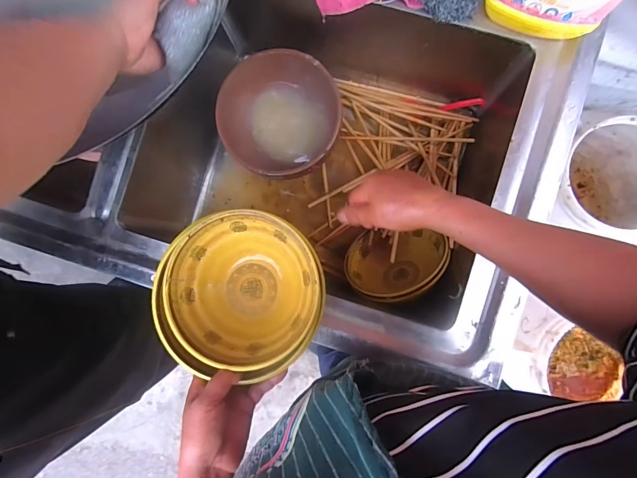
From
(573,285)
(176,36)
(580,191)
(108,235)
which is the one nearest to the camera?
(573,285)

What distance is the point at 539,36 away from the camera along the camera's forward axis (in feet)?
1.47

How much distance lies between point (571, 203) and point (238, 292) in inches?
26.51

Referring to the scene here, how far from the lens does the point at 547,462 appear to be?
12.5cm

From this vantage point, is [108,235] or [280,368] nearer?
[280,368]

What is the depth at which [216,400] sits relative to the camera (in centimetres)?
34.6

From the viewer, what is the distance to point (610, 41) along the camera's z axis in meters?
0.59

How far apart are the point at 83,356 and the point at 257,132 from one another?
476 millimetres

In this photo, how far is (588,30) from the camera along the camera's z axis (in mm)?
424

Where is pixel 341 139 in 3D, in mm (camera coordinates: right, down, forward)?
(48, -202, 700)

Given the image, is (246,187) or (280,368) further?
(246,187)

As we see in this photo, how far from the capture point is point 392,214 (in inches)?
13.99

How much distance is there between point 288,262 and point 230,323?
104 mm

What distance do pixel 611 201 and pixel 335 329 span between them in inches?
37.88

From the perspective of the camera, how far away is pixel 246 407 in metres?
0.38

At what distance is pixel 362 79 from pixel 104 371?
2.270 feet

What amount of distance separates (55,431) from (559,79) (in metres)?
0.81

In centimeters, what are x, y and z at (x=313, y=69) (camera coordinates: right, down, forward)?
(-0.9, -30.1, 61.7)

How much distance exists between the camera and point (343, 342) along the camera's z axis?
0.46 meters

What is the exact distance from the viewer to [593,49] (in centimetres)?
44.4

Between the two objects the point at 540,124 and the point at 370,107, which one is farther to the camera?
the point at 370,107

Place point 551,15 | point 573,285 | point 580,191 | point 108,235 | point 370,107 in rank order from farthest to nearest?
1. point 580,191
2. point 370,107
3. point 108,235
4. point 551,15
5. point 573,285

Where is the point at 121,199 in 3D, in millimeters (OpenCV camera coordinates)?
(-285, -58, 504)
